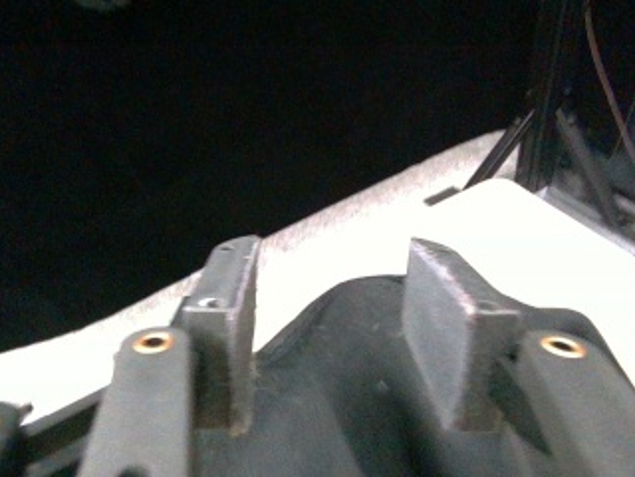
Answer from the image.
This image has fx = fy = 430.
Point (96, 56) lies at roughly 808 millimeters from the camera.
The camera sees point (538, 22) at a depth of 1194 millimeters.
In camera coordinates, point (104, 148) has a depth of 918 millimeters.
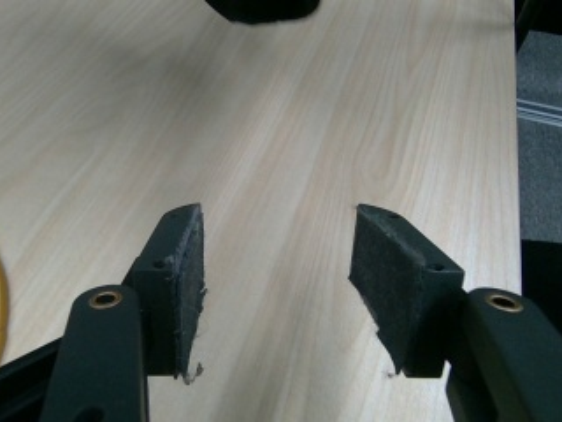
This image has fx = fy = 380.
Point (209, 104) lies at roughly 243 millimeters from the camera.
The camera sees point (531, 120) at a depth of 1292 millimeters.
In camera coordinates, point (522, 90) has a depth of 1394 millimeters.
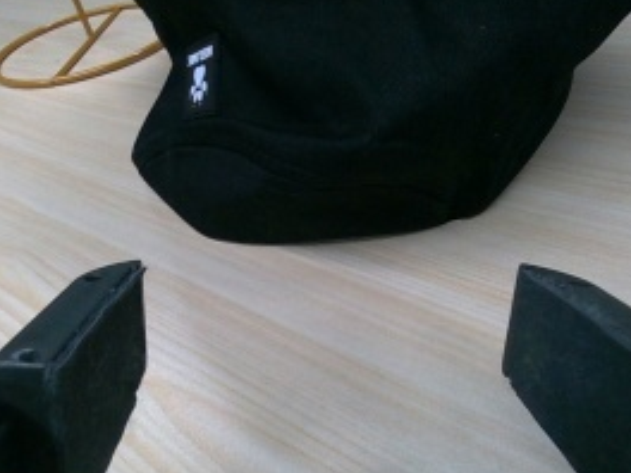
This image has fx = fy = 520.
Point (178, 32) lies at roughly 208 millimeters from the camera.
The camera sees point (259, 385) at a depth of 152 millimeters.
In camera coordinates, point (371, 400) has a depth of 145 millimeters.
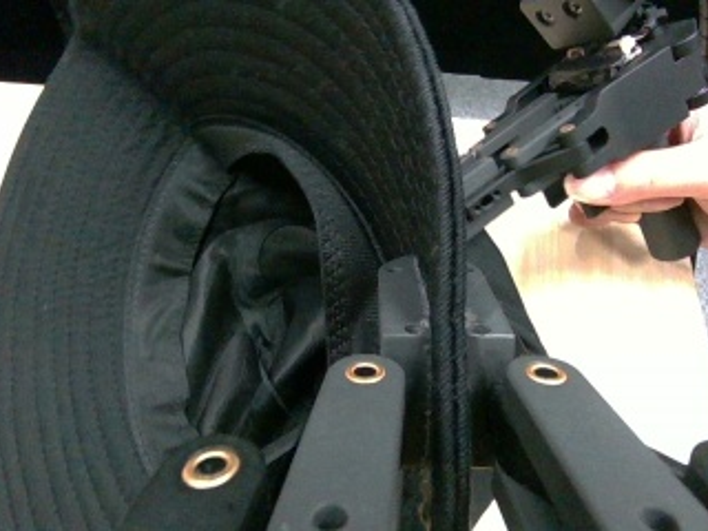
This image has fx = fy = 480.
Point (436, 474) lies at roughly 77 millimeters from the camera.
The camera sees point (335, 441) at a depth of 57 millimeters.
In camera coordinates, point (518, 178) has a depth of 187 millimeters.
